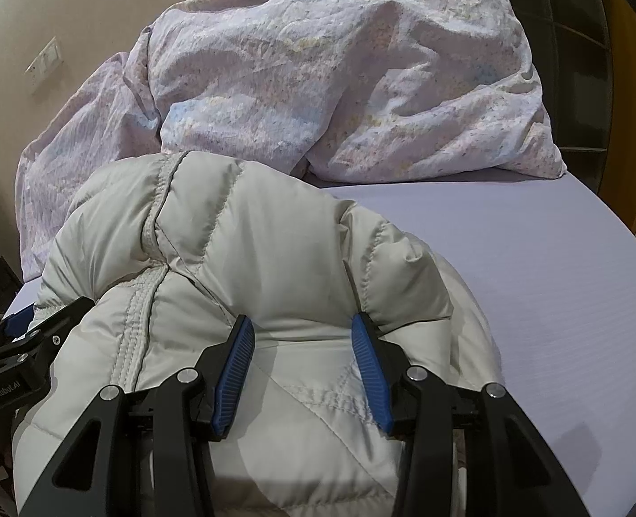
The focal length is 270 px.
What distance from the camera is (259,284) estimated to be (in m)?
0.117

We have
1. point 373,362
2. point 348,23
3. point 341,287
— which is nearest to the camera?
point 373,362

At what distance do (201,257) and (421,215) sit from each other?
0.709 ft

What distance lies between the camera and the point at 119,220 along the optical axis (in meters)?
0.123

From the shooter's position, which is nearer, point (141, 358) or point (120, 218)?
point (141, 358)

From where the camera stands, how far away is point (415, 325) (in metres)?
0.115

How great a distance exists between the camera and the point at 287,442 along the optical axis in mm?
78

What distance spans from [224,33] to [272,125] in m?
0.145

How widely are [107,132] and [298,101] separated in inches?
12.94

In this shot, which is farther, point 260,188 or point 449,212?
point 449,212

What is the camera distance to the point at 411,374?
76 millimetres

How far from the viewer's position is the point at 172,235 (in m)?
0.120

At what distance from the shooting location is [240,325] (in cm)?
10.5

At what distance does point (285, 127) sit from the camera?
0.294m

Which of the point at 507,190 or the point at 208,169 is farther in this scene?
the point at 507,190

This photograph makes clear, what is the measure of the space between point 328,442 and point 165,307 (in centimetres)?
8.9

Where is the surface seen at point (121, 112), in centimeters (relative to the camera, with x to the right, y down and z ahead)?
(-30.7, -23.0, 30.6)

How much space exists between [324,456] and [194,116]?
378 millimetres

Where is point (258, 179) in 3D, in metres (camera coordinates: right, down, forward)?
(-0.029, -0.038, 0.128)

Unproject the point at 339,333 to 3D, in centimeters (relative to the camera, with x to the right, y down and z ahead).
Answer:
(1.0, 3.4, 12.1)

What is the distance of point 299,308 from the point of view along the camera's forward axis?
0.117 metres

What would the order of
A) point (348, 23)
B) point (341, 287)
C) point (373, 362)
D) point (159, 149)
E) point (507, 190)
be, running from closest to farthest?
point (373, 362) → point (341, 287) → point (348, 23) → point (507, 190) → point (159, 149)

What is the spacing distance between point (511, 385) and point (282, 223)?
0.528 ft
